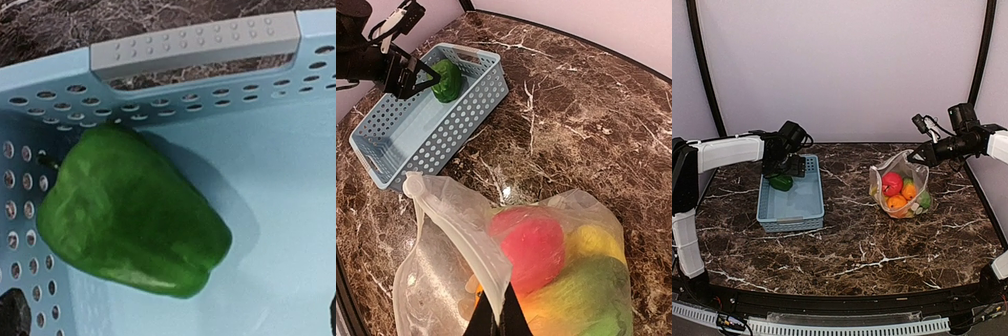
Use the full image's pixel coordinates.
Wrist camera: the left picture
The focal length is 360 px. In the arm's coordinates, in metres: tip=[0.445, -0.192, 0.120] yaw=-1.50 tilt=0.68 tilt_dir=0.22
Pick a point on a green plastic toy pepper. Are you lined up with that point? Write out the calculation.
Green plastic toy pepper: pixel (130, 224)
Spot straight below the gripper: (197, 276)
Offset right in the picture ≈ -0.025 m
Offset up in the picture ≈ 0.025 m
Picture right, in the arm's axes = (cos(yaw), sin(yaw)) = (cos(-1.50), sin(-1.50)) = (0.071, -0.997)
Picture up, in the arm's axes = (-sin(yaw), cos(yaw)) = (0.997, 0.071)
Move = offset right × picture right + offset up × picture up = -0.025 × (0.071, -0.997) + 0.025 × (0.997, 0.071) = (0.023, 0.027) m
New position = tip + move = (0.445, -0.192) + (0.023, 0.027) = (0.468, -0.165) m
Length of the move = √(0.023² + 0.027²) = 0.035 m
Lined up (within 0.02 m)? 0.035 ≥ 0.02, so no
